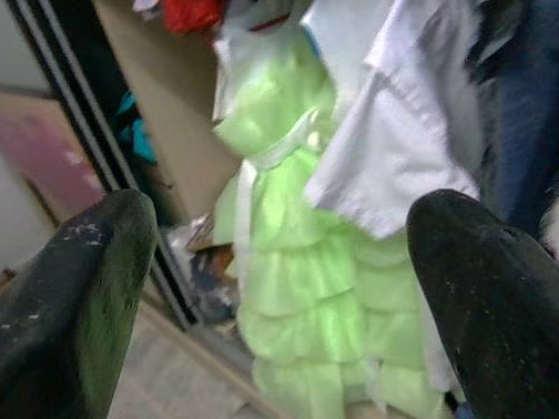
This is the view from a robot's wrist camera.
Q: So how far away from us is the white shirt located at <400, 134> in this picture (cm)?
A: approximately 39.2 cm
Q: What's the camera's distance to the light green ruffled dress located at <312, 289> (cm)?
A: approximately 57.4 cm
Q: How much farther from the viewer is the spot at pixel <404, 54> than the spot at pixel <32, 371> (cm)?
A: approximately 32.2 cm
Q: The spot at pixel <335, 296> to the light green ruffled dress located at <312, 289>, how far (cm)?
A: approximately 3.0 cm
Q: How far is the spot at pixel <47, 73> from me, looking through this camera (cm)?
A: approximately 68.4 cm
Q: So is the spot at pixel <178, 184> further from the camera than 100 cm, would you say? (Y/N)
A: N
Q: Which has more distance from the camera: the spot at pixel <138, 205> or the spot at pixel <77, 253>?
A: the spot at pixel <138, 205>
